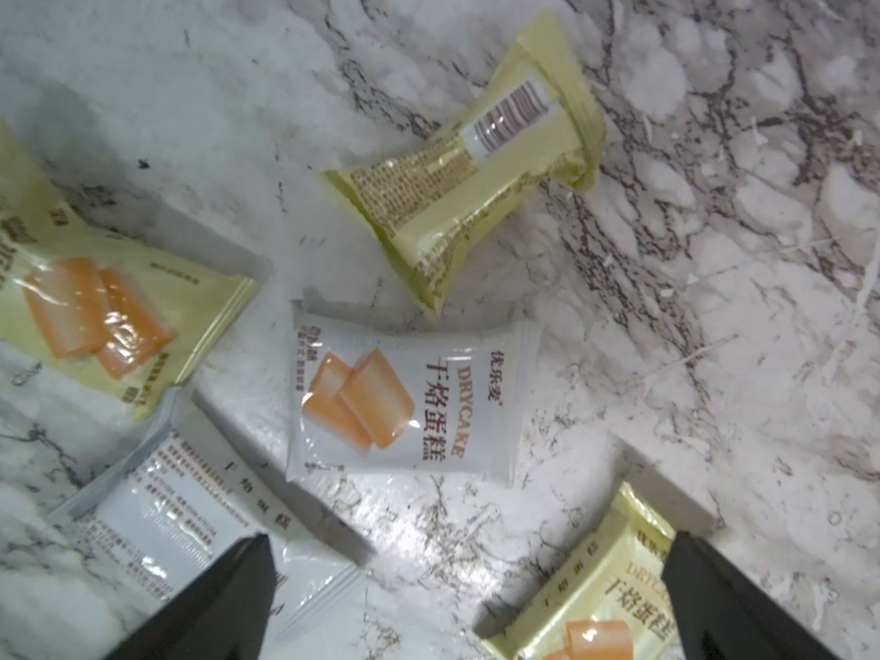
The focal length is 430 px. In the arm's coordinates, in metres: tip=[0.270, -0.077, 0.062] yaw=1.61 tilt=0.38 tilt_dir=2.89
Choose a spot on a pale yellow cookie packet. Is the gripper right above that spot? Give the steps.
Pale yellow cookie packet: at (434, 197)
Spot straight below the gripper: (448, 469)
Gap right in the image ≈ -0.004 m
Gap up in the image ≈ 0.077 m
Image right, in the arm's axes = (cos(yaw), sin(yaw)) = (cos(1.61), sin(1.61)) = (-0.039, 0.999)
Image up, in the arm's axes = (-sin(yaw), cos(yaw)) = (-0.999, -0.039)
Move = gap right · image right + gap up · image up = -0.004 · (-0.039, 0.999) + 0.077 · (-0.999, -0.039) = (-0.077, -0.007) m
Goal = tip + move = (0.270, -0.077) + (-0.077, -0.007) = (0.193, -0.084) m
Length of the move = √((-0.077)² + (-0.007)²) = 0.077 m
Lined up (within 0.02 m)? 0.077 ≥ 0.02, so no
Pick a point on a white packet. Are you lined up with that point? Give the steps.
White packet: at (418, 401)
Spot straight below the gripper: (448, 469)
Gap right in the image ≈ -0.010 m
Gap up in the image ≈ 0.020 m
Image right, in the arm's axes = (cos(yaw), sin(yaw)) = (cos(1.61), sin(1.61)) = (-0.039, 0.999)
Image up, in the arm's axes = (-sin(yaw), cos(yaw)) = (-0.999, -0.039)
Move = gap right · image right + gap up · image up = -0.010 · (-0.039, 0.999) + 0.020 · (-0.999, -0.039) = (-0.020, -0.011) m
Goal = tip + move = (0.270, -0.077) + (-0.020, -0.011) = (0.250, -0.088) m
Length of the move = √((-0.020)² + (-0.011)²) = 0.023 m
Lined up (within 0.02 m)? 0.023 ≥ 0.02, so no
